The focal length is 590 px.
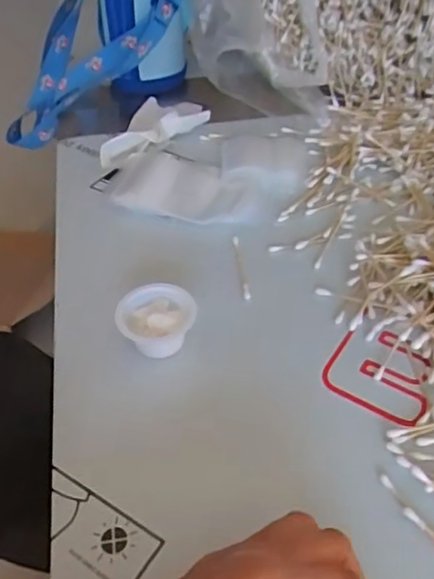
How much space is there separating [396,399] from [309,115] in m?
0.35

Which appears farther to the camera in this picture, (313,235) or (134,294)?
(313,235)

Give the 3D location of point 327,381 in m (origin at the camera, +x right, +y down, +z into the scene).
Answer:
(0.074, 0.062, 0.399)

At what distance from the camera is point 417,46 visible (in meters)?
0.61

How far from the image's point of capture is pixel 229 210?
516 millimetres

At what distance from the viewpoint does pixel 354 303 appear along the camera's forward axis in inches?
17.26

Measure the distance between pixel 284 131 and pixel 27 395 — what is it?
368 mm

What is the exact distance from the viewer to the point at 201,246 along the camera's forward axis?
497 millimetres

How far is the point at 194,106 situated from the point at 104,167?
134 millimetres

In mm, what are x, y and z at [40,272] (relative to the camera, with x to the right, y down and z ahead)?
(-372, -36, 1270)

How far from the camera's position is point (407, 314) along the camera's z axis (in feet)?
1.36

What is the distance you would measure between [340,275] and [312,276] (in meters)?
0.02

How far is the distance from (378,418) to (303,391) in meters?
0.05

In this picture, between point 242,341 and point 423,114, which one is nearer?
point 242,341

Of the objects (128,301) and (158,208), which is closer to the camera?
(128,301)

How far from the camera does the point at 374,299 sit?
43.9 cm

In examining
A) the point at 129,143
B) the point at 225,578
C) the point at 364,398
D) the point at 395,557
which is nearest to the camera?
the point at 225,578

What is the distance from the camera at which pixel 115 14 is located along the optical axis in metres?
0.65

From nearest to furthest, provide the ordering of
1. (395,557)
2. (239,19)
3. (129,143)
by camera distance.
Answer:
(395,557) < (129,143) < (239,19)

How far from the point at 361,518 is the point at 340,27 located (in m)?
0.47

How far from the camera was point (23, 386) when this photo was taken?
0.40 m

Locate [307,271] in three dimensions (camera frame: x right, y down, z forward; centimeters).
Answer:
(7.2, -1.5, 47.2)

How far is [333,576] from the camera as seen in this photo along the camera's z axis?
9.79 inches
